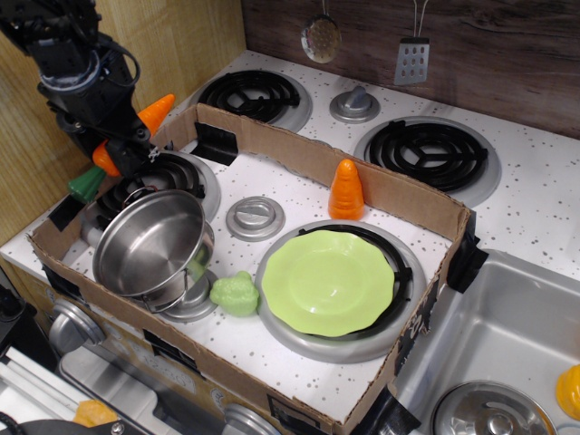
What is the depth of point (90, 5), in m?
0.35
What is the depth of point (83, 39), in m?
0.34
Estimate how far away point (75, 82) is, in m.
0.36
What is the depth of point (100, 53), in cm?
37.1
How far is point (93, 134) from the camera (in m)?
0.45
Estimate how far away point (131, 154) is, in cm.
42.1
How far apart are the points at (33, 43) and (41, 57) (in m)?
0.01
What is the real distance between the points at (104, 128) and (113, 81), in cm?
3.4
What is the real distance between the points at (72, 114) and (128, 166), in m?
0.05
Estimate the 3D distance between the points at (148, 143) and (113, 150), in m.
0.03
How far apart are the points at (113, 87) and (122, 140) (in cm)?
3.9
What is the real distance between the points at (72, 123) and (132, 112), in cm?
5.5
